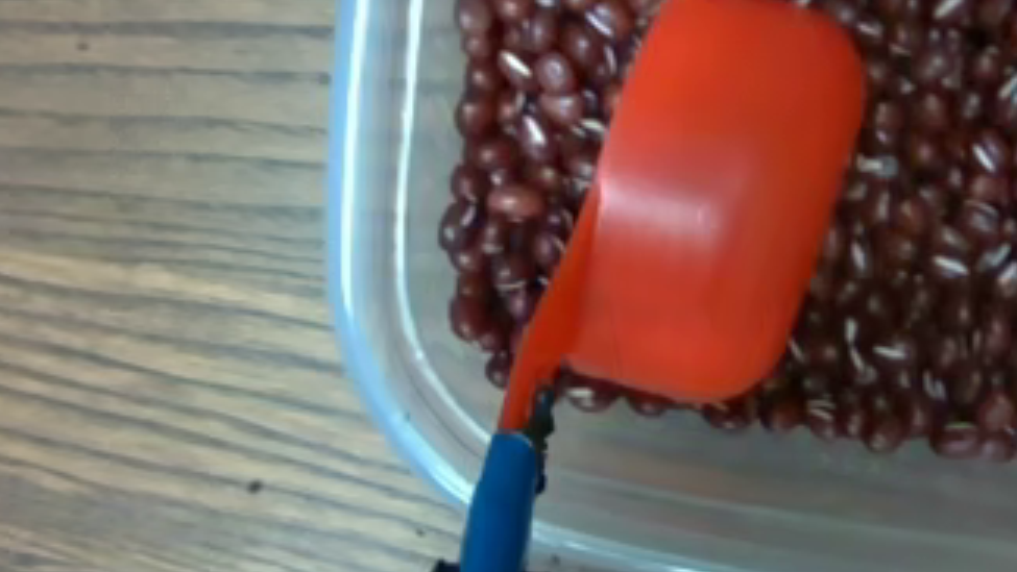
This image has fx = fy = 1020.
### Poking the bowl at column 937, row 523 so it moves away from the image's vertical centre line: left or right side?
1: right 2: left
2: left

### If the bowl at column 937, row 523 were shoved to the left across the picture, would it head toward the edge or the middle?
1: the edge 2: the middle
2: the middle

